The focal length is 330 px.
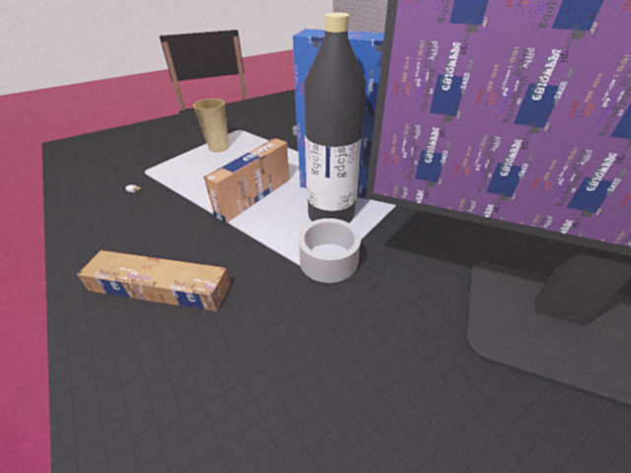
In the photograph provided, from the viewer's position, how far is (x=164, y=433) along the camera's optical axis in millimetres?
341

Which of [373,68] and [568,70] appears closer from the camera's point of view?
[568,70]

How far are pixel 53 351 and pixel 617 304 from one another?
2.434ft

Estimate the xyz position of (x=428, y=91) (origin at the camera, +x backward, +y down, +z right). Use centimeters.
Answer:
(-30.9, -13.7, 10.6)

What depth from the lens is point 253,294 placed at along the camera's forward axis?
477mm

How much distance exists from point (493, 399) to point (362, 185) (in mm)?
401

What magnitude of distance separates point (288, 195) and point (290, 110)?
460 millimetres

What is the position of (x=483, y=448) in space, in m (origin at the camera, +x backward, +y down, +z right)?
(-0.328, 0.212, 0.168)

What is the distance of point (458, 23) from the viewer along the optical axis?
0.27m

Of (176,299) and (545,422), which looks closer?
(545,422)

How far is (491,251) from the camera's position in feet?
1.76

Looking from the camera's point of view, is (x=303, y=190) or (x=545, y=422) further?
(x=303, y=190)

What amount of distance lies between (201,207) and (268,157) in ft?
0.54

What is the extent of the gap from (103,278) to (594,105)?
1.897 feet

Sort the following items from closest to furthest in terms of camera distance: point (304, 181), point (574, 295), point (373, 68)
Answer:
point (574, 295) < point (373, 68) < point (304, 181)

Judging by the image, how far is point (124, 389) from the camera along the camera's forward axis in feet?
1.23

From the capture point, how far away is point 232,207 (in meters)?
0.59

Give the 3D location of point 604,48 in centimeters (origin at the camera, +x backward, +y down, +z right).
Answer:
(-24.6, -14.1, 21.7)

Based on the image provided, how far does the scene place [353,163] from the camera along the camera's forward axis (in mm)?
510

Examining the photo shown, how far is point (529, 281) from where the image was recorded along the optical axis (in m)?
0.48

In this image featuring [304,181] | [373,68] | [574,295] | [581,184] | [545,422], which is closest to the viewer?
[581,184]

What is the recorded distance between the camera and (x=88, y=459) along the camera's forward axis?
12.76 inches

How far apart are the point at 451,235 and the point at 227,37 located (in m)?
1.84
